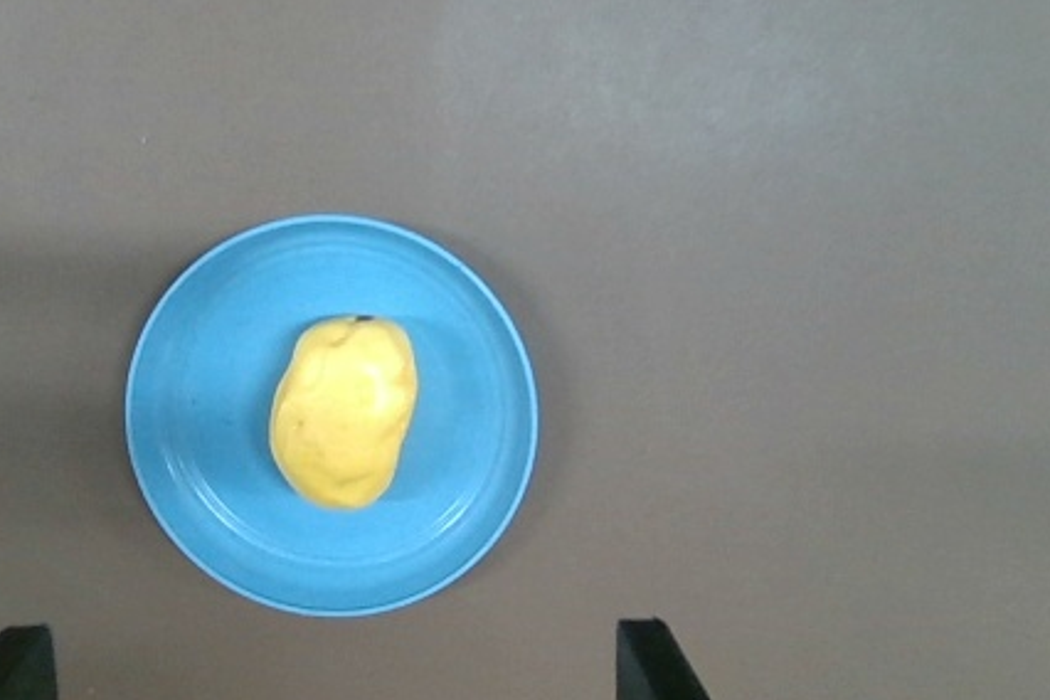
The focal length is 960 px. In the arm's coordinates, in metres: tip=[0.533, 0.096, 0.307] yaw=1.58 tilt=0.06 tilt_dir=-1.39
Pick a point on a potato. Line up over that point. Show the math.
Potato: at (348, 410)
Where the gripper would land: (409, 349)
Error right in the picture ≈ -0.027 m
Error up in the picture ≈ -0.024 m
Picture right, in the arm's axes = (cos(yaw), sin(yaw)) = (cos(1.58), sin(1.58)) = (-0.009, 1.000)
Picture up, in the arm's axes = (-sin(yaw), cos(yaw)) = (-1.000, -0.009)
Move = error right × picture right + error up × picture up = -0.027 × (-0.009, 1.000) + (-0.024) × (-1.000, -0.009) = (0.024, -0.027) m
New position = tip + move = (0.533, 0.096) + (0.024, -0.027) = (0.557, 0.069) m
Distance to move = √(0.024² + (-0.027)²) = 0.036 m
Lined up before the move (within 0.02 m)? 0.036 ≥ 0.02, so no
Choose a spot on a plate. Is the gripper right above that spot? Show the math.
Plate: at (198, 439)
Where the gripper would land: (409, 349)
Error right in the picture ≈ -0.107 m
Error up in the picture ≈ -0.050 m
Picture right, in the arm's axes = (cos(yaw), sin(yaw)) = (cos(1.58), sin(1.58)) = (-0.009, 1.000)
Picture up, in the arm's axes = (-sin(yaw), cos(yaw)) = (-1.000, -0.009)
Move = error right × picture right + error up × picture up = -0.107 × (-0.009, 1.000) + (-0.050) × (-1.000, -0.009) = (0.051, -0.107) m
New position = tip + move = (0.533, 0.096) + (0.051, -0.107) = (0.584, -0.011) m
Distance to move = √(0.051² + (-0.107)²) = 0.119 m
Lined up (within 0.02 m)? 0.119 ≥ 0.02, so no
